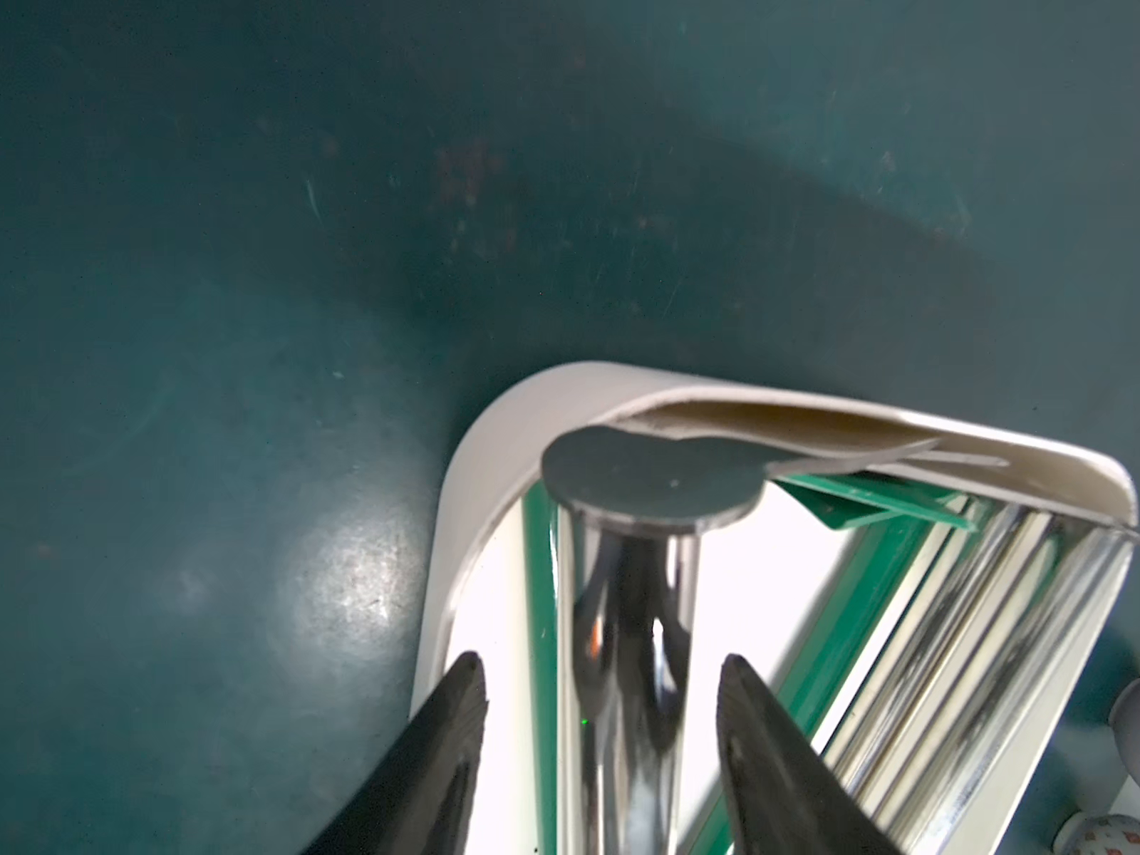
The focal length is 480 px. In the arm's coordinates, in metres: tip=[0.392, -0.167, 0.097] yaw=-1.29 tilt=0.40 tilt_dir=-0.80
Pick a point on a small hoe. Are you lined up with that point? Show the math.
Small hoe: at (628, 578)
Where the gripper would land: (602, 686)
Error right in the image: about 0.002 m
Error up in the image: about 0.028 m
Image right, in the arm's axes = (cos(yaw), sin(yaw)) = (cos(-1.29), sin(-1.29)) = (0.277, -0.961)
Image up, in the arm's axes = (-sin(yaw), cos(yaw)) = (0.961, 0.277)
Move = error right * image right + error up * image up = 0.002 * (0.277, -0.961) + 0.028 * (0.961, 0.277) = (0.027, 0.006) m
Target = tip + move = (0.392, -0.167) + (0.027, 0.006) = (0.419, -0.161) m
Distance to move = sqrt(0.027^2 + 0.006^2) = 0.028 m
Lined up (within 0.02 m)? 0.028 >= 0.02, so no
